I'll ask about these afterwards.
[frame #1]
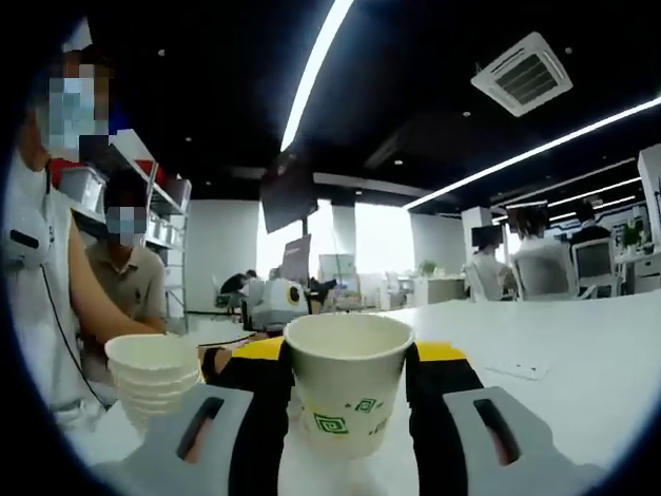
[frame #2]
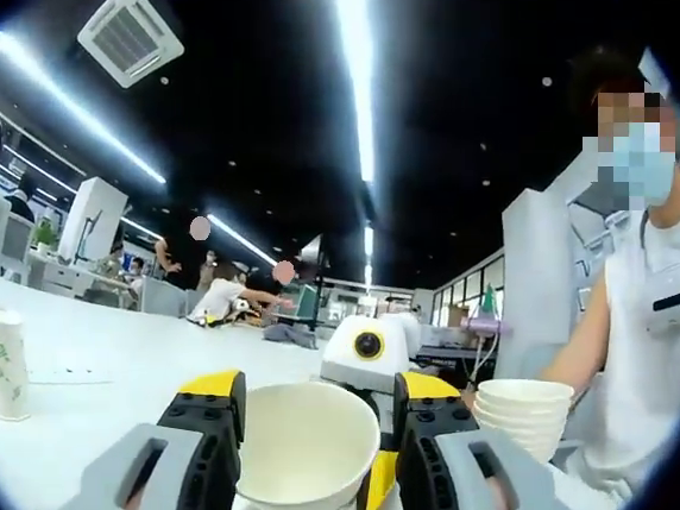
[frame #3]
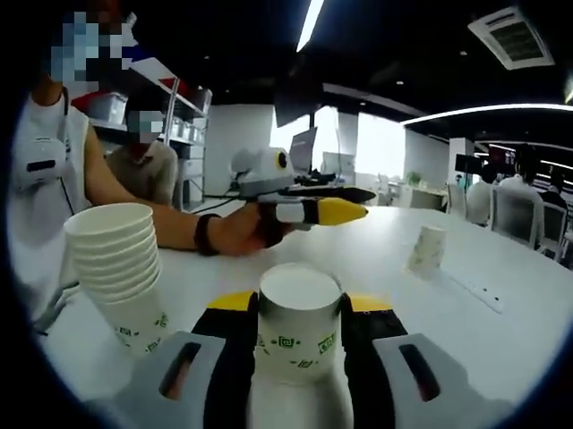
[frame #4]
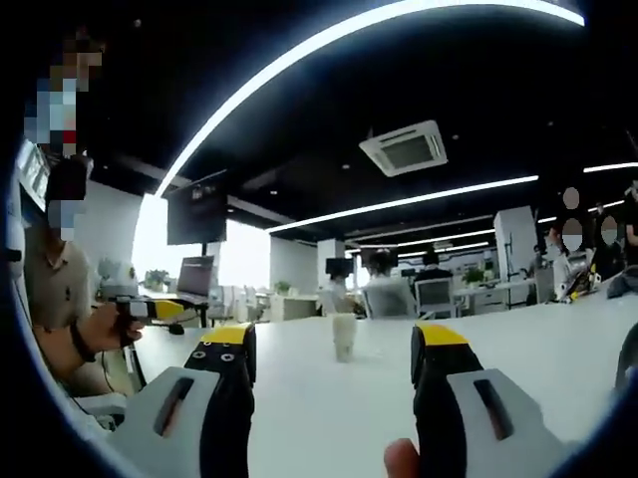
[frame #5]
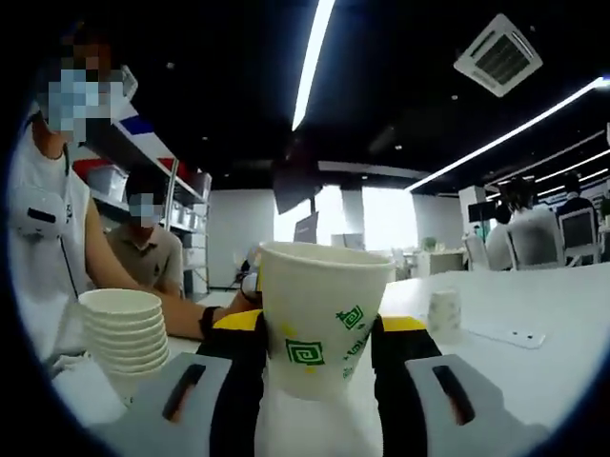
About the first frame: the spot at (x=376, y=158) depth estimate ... 3.7 m
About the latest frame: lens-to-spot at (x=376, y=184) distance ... 5.4 m
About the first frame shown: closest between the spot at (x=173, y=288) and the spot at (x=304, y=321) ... the spot at (x=304, y=321)
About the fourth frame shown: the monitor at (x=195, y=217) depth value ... 1.0 m
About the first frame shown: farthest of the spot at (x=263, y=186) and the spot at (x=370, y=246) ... the spot at (x=370, y=246)
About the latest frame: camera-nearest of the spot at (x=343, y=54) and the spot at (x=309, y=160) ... the spot at (x=309, y=160)
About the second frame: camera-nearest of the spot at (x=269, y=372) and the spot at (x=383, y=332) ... the spot at (x=383, y=332)
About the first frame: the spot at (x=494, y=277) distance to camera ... 1.6 m
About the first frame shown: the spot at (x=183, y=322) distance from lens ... 3.2 m
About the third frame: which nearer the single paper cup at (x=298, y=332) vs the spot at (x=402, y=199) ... the single paper cup at (x=298, y=332)
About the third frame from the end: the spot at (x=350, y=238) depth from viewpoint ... 0.4 m
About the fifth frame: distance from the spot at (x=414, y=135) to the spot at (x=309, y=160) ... 3.2 m
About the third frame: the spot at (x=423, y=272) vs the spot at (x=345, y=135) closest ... the spot at (x=423, y=272)
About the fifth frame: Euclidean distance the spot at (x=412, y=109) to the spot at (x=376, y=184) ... 3.1 m
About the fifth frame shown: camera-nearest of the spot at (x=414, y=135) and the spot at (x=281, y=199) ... the spot at (x=281, y=199)
